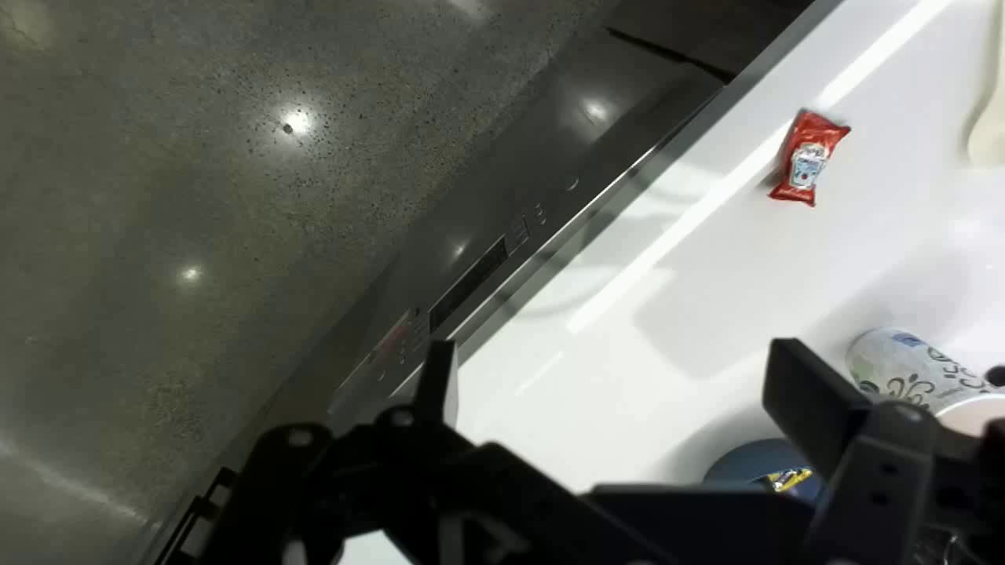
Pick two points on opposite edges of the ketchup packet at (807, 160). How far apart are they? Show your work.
True size: about 3.5 cm
Opposite edges: (781, 148), (823, 168)
Apparent size = sqrt((823 - 781)^2 + (168 - 148)^2) = 47 px
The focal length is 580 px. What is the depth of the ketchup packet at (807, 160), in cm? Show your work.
Distance = focal length * true size / apparent size = 580 * 3.5 / 47 = 43.2 cm
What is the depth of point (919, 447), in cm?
10.3
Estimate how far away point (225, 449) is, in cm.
168.3
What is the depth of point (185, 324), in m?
1.477
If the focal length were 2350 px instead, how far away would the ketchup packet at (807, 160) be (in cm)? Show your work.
Distance = focal length * true size / apparent size = 2350 * 3.5 / 47 = 175.0 cm
